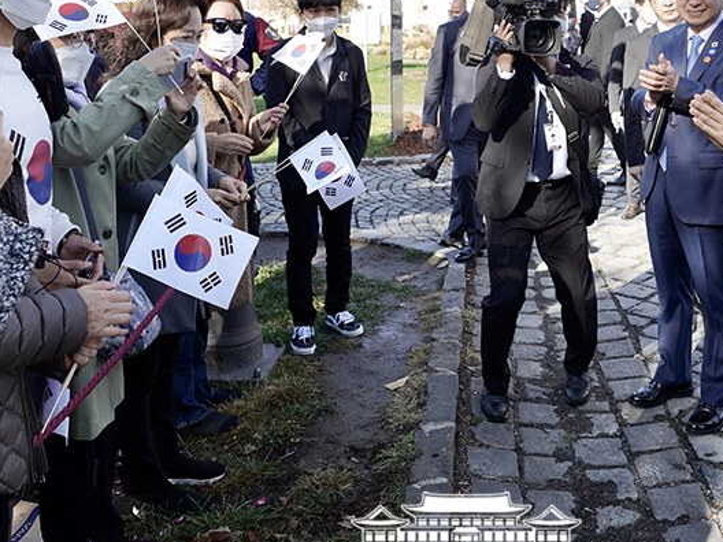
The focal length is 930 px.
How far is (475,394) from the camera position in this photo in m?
5.12

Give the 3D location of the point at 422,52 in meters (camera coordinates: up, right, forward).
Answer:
(9.58, 2.70, 40.29)

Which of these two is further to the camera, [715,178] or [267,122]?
[267,122]

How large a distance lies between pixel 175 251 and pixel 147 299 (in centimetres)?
33

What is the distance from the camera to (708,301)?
4518 millimetres

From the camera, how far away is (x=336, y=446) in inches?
183

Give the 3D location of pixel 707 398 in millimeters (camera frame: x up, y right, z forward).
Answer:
(-635, 1709, 4484)

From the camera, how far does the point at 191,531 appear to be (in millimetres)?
3910

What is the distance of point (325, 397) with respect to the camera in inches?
207

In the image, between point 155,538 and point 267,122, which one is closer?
point 155,538

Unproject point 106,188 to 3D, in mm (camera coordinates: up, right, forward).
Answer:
(329, -984, 3765)

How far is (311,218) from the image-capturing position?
19.5 feet

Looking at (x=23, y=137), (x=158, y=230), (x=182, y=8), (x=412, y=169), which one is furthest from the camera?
(x=412, y=169)

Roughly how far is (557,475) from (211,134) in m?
2.57

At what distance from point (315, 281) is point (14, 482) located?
5.01m

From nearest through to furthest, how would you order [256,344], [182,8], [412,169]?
[182,8] < [256,344] < [412,169]

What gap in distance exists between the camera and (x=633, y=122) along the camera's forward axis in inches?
291

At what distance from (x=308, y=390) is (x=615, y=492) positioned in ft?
6.32

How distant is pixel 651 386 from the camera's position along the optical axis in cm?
487

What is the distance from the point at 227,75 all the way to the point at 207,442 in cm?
205

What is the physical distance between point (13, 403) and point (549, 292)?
5.07 metres

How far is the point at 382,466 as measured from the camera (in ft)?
14.2
